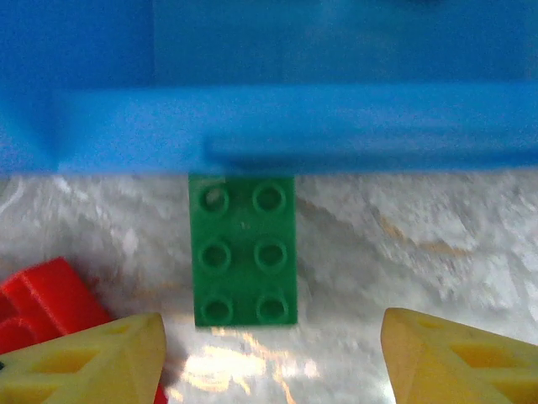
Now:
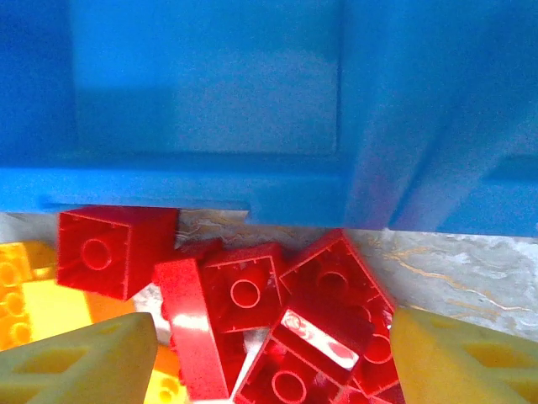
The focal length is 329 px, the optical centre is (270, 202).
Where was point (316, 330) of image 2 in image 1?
out of view
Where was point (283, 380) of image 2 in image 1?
out of view
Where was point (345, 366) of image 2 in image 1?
out of view
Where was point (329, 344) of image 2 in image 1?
out of view
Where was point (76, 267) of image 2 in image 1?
out of view
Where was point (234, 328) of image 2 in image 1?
out of view
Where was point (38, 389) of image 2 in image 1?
on the gripper
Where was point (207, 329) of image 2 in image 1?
out of view
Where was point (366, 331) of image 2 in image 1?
moved
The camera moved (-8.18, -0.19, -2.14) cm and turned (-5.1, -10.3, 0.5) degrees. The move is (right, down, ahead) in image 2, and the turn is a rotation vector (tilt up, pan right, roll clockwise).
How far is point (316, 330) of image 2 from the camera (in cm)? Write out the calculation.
Match in image 1: out of view, so can't triangulate
Depth ≈ 11.2 cm
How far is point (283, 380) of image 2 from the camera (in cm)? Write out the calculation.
Match in image 1: out of view, so can't triangulate
Depth ≈ 12.2 cm
